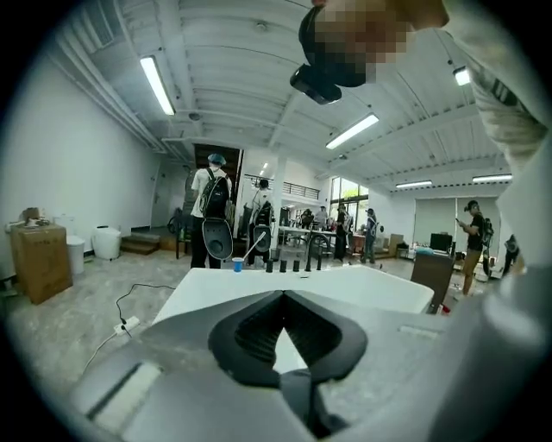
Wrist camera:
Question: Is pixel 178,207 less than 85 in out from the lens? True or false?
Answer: False

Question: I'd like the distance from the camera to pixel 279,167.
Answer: Roughly 2991 mm

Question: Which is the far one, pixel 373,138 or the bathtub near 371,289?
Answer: Pixel 373,138

